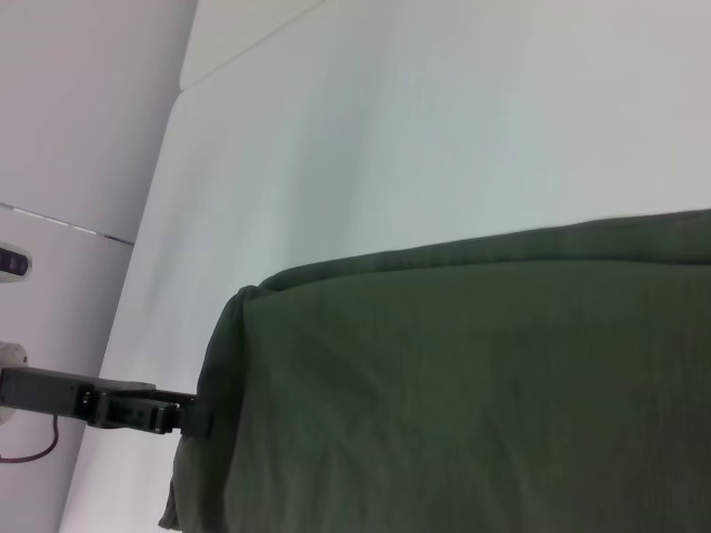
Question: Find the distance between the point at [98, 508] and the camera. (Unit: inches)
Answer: 28.2 in

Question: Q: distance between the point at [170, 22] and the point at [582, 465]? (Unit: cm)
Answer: 87.1 cm

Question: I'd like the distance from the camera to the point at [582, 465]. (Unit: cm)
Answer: 25.3 cm

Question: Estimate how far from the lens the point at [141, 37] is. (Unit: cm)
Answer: 91.8 cm

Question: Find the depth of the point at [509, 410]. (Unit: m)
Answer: 0.286 m

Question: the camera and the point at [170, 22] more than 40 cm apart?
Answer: yes

